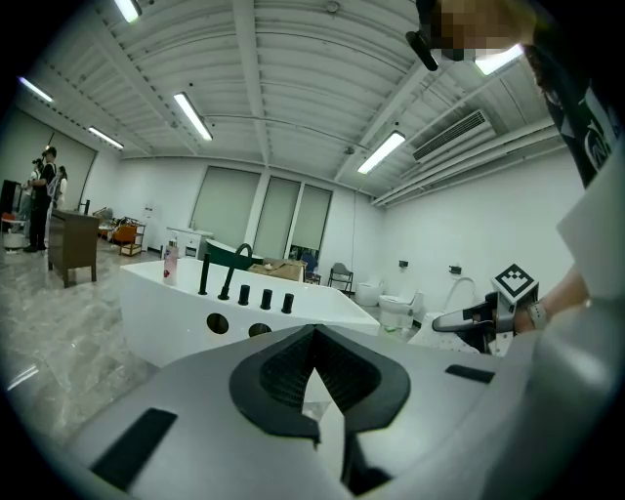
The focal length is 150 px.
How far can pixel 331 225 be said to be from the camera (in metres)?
3.729

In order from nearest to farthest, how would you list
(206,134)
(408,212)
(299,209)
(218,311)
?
(218,311) → (206,134) → (408,212) → (299,209)

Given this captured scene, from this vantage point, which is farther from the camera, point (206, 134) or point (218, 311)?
point (206, 134)

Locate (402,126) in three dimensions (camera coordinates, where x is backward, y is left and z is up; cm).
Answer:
(-157.3, -132.1, 183.2)

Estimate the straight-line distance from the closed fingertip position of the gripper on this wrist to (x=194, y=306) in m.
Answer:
0.724

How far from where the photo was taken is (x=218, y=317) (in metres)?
0.569

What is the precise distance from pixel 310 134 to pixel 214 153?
255.0cm

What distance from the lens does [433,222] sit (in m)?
2.271

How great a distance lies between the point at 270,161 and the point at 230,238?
211.4 cm

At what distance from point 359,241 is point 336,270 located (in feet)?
3.453

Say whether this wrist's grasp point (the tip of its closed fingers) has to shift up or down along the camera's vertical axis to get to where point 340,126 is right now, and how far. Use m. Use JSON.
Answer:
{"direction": "up", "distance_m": 2.083}

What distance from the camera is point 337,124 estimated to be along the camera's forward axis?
1928 mm

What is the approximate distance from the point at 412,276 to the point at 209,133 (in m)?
4.735

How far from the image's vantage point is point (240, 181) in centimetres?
336.0

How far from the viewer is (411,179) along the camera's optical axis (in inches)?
91.90

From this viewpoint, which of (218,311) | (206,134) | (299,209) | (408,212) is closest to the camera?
(218,311)

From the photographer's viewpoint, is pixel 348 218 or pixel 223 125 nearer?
pixel 223 125

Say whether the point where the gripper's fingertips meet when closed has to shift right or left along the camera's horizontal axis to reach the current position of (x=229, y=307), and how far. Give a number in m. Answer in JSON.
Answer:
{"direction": "left", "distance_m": 0.370}

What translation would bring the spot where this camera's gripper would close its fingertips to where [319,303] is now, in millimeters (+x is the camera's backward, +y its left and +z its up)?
(-1081, -53, -380)

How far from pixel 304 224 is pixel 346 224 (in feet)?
3.583

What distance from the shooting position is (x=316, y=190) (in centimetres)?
376.5

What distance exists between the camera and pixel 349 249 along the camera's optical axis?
3774 mm

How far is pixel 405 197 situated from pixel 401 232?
0.841 m

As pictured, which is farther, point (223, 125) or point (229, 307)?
point (223, 125)

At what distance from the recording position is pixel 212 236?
3167mm

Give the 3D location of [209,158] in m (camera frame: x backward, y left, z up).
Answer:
(-3.119, 2.774, 2.503)

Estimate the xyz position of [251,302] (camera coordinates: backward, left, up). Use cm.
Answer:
(-65.1, 28.9, -24.2)
